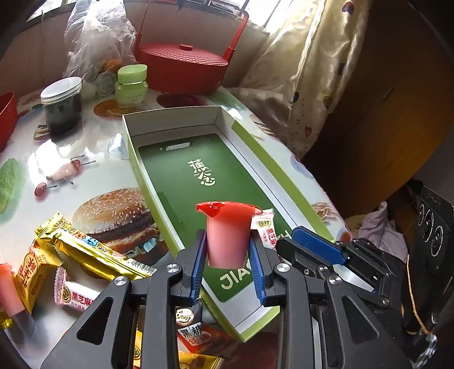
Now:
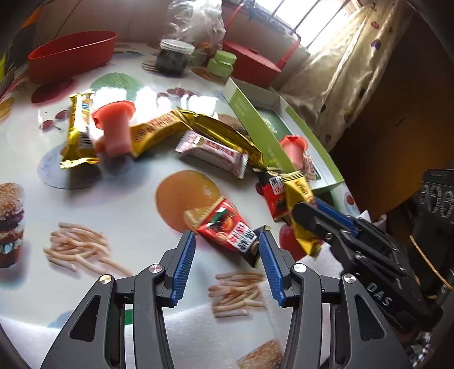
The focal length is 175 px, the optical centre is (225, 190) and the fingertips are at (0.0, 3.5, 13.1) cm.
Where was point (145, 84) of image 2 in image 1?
[29, 171]
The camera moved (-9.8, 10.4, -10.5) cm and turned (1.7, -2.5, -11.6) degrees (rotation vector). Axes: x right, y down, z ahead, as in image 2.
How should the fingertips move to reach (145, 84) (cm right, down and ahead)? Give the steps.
Same point in image 1: (29, 171)
Lens distortion: too large to triangulate
Estimated depth ≈ 22.0 cm
Right of the camera ≈ -12.9 cm
Down from the camera ≈ -17.0 cm
From the fingertips = (right, down, depth) - fingertips = (-12.9, -17.0, 22.0) - (0.0, 3.5, 13.1) = (-12.9, -20.5, 8.9) cm
Between the fingers? no
